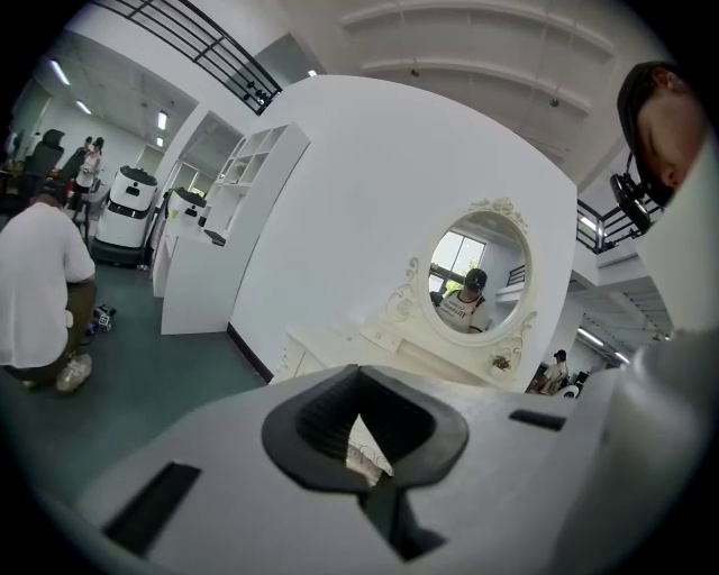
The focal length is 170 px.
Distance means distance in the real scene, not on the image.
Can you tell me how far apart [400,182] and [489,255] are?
586 millimetres

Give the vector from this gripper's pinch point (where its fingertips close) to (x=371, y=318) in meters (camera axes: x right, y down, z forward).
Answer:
(0.051, 0.111, 0.696)

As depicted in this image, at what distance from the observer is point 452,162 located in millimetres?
727

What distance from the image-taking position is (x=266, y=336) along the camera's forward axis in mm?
1083

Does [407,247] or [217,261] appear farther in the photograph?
[217,261]

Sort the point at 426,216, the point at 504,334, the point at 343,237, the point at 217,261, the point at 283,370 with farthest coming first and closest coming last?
the point at 217,261 → the point at 343,237 → the point at 426,216 → the point at 504,334 → the point at 283,370

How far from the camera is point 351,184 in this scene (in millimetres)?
945

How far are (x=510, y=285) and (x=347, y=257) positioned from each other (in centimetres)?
80.4

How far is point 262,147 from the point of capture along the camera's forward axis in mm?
1059

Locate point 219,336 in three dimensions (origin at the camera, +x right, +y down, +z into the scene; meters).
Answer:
(-1.207, 0.450, 1.188)

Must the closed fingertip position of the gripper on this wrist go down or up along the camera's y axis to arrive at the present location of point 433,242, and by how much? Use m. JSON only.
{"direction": "up", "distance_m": 0.249}

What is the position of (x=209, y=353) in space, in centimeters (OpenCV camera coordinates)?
(-111.3, 51.2, 96.5)

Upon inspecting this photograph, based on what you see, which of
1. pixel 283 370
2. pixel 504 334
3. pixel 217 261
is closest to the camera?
pixel 283 370

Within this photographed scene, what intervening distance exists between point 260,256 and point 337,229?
27.69 inches

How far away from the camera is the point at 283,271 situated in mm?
1076

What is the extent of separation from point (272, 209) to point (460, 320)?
148.6cm

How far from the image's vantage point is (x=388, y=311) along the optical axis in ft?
2.492

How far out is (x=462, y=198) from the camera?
0.694m

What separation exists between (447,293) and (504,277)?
280 mm

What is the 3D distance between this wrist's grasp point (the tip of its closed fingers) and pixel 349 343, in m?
0.492

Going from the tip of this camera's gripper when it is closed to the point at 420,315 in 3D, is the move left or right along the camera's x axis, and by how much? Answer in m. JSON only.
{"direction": "right", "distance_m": 0.266}

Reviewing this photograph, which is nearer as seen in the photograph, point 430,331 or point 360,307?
point 430,331

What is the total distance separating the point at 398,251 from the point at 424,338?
1.382 feet

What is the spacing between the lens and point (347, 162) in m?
0.983

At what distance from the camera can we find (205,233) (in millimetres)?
1171

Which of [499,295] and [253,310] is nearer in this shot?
[499,295]

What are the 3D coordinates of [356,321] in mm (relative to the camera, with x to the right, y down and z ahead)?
(-12, 187, 836)
